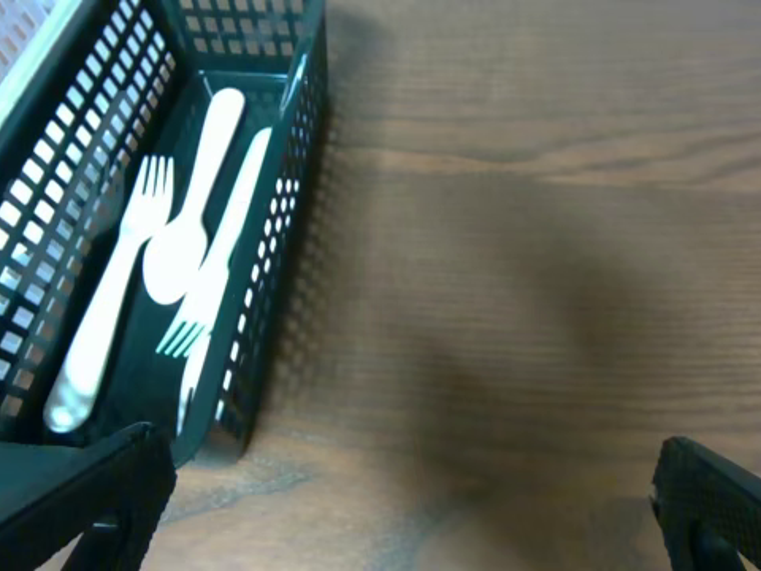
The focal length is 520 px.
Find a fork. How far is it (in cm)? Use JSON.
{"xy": [148, 211], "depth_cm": 30.0}
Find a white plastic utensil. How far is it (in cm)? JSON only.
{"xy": [176, 251], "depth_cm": 28.4}
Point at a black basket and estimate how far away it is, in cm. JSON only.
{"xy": [145, 56], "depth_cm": 31.7}
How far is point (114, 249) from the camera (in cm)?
28.5
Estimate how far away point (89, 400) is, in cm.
24.5
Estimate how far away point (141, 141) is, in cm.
31.7
